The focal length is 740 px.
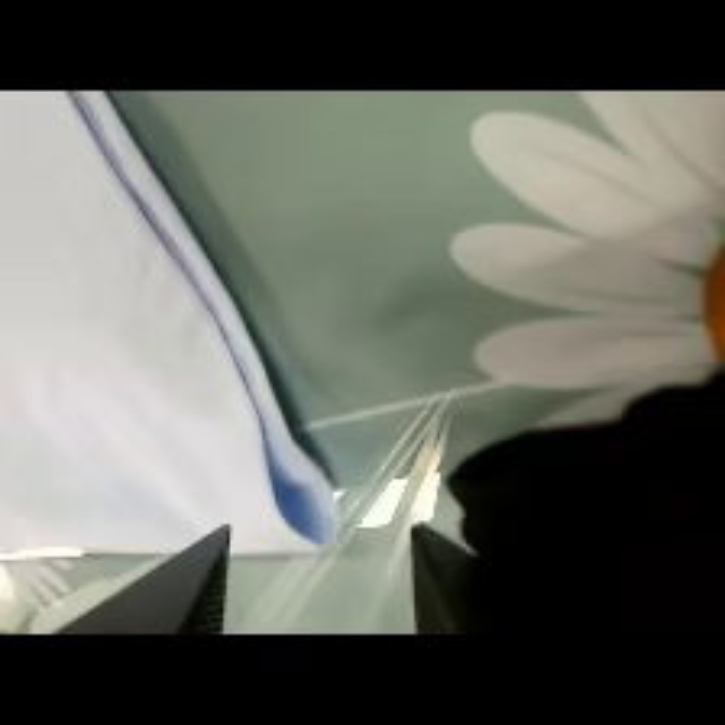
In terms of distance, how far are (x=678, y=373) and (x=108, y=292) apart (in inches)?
5.85

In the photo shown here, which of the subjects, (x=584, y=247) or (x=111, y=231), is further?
(x=111, y=231)

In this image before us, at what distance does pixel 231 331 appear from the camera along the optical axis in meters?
0.195

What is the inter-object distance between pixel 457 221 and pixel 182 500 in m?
0.146

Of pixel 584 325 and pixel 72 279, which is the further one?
pixel 72 279

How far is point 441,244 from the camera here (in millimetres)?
153

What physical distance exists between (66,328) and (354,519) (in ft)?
0.350

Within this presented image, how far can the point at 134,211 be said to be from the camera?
0.191m

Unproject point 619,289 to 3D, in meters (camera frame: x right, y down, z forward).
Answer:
(0.058, -0.021, 0.140)

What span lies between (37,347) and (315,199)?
0.418ft

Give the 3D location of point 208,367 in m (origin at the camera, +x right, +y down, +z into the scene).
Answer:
(-0.030, -0.010, 0.208)

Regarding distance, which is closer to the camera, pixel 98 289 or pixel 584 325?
pixel 584 325

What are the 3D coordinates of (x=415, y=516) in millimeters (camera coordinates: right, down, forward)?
(28, 31, 202)

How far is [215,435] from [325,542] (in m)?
0.047

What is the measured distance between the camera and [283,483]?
22.0 cm

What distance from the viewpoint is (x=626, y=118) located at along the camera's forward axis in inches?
4.87

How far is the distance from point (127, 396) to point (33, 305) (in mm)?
41

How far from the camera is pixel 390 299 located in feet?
0.547

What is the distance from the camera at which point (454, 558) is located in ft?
0.555

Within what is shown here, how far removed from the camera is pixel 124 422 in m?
0.244

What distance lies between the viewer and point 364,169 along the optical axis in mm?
150
